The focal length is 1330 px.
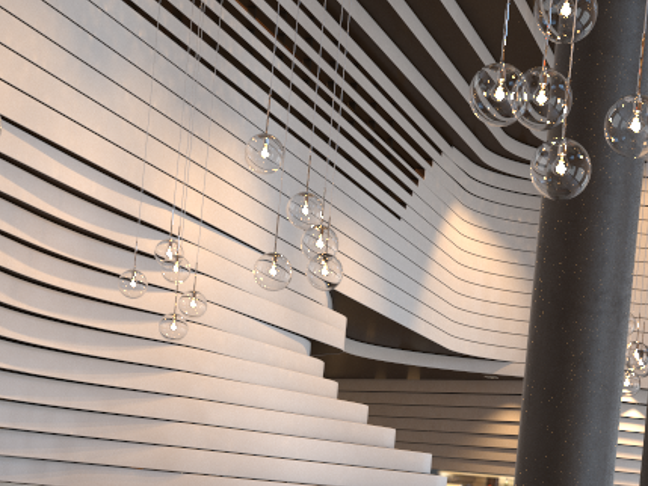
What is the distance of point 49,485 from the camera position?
9188 millimetres

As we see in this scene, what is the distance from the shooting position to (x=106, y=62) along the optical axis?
8527 mm

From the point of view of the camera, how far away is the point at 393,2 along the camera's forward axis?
41.1 feet

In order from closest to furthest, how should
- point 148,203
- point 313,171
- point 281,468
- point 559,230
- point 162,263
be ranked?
point 559,230 < point 162,263 < point 148,203 < point 281,468 < point 313,171

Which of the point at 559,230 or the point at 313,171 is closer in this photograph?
the point at 559,230

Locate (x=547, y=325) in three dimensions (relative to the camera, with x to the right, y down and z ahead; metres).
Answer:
(0.82, 0.30, 4.90)

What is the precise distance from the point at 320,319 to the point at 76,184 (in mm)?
4206

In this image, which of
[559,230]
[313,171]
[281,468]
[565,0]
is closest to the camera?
[565,0]

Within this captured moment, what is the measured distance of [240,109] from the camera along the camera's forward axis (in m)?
10.4

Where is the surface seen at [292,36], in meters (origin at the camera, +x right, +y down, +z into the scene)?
(-0.24, -1.64, 11.46)

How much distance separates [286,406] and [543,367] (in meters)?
5.73

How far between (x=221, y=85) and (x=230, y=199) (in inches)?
32.3

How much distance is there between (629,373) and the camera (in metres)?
7.86

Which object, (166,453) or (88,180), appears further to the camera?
(166,453)

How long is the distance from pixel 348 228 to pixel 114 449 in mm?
4078

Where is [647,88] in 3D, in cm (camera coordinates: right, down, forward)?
(121, -57, 507)

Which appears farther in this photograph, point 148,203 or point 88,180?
point 148,203

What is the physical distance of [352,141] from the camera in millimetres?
12932

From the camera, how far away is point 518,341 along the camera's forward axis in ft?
55.9

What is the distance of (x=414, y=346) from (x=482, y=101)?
1288 centimetres

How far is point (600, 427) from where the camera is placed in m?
4.79

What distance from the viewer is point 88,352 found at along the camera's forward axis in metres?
9.09

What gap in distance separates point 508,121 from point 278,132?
7409mm
